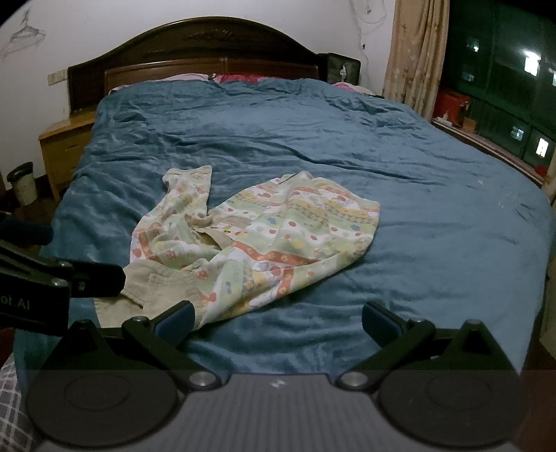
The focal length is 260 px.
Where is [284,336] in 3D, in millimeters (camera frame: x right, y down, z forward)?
(6, 87, 225)

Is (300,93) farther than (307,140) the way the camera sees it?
Yes

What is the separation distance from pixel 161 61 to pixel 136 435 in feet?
6.794

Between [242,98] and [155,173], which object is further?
[242,98]

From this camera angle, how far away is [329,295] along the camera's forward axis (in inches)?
10.39

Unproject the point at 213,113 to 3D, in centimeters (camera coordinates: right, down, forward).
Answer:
(-26.9, -53.8, 97.0)

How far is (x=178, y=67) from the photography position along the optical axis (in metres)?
1.444

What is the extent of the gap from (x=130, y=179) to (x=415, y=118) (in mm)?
1234

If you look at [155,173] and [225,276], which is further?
[155,173]

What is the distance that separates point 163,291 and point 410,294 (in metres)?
0.274

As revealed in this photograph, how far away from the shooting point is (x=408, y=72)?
171.5cm

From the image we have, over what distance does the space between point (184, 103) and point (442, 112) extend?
213.8cm

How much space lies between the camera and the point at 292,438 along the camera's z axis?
3.7cm

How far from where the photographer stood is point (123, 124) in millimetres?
887

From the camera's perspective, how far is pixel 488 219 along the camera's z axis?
438mm

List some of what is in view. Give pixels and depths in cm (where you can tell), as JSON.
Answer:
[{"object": "pale wooden nightstand", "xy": [62, 146]}, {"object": "dark carved wooden headboard", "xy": [195, 45], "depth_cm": 143.7}]

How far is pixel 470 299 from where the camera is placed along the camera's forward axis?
26.4 cm

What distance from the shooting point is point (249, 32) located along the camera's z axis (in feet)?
5.098
